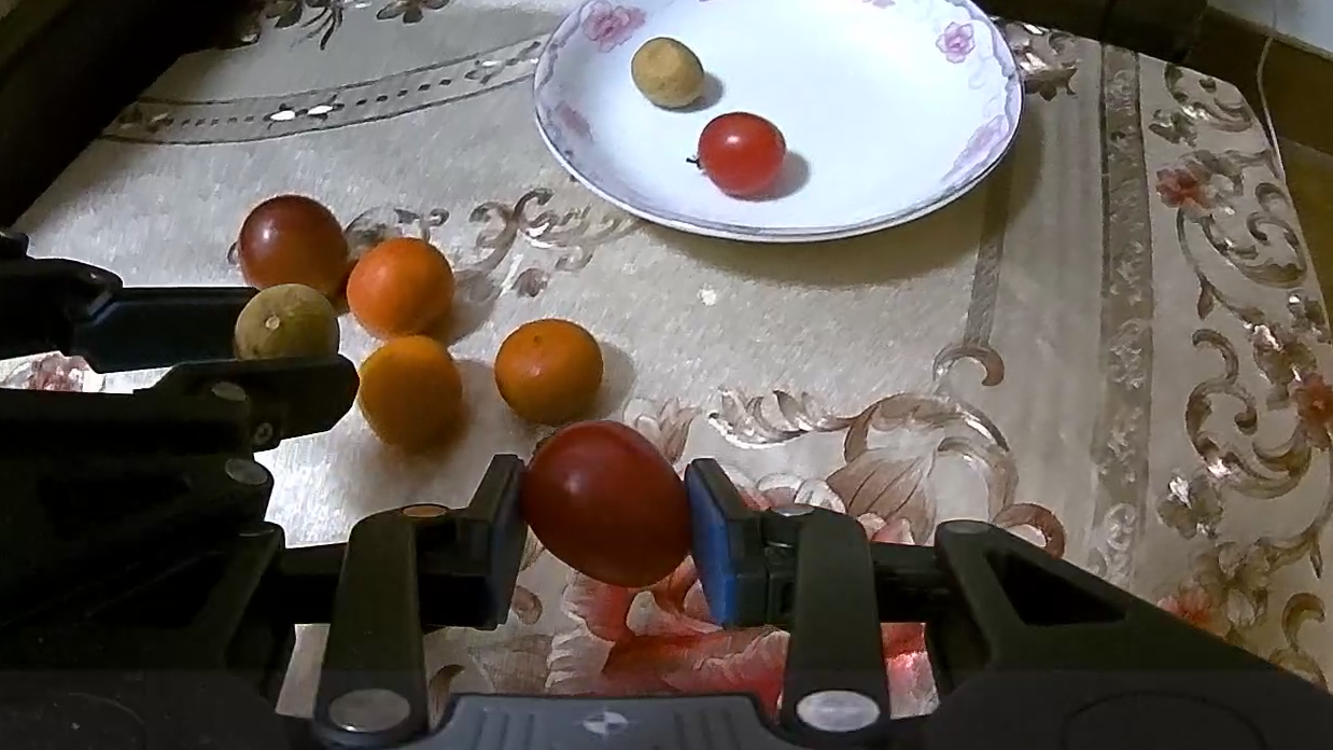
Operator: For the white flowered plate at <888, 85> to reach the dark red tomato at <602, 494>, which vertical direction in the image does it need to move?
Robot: down
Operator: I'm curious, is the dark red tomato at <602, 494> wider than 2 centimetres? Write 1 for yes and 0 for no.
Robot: 1
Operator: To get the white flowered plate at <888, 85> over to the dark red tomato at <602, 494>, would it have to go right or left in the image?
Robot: left
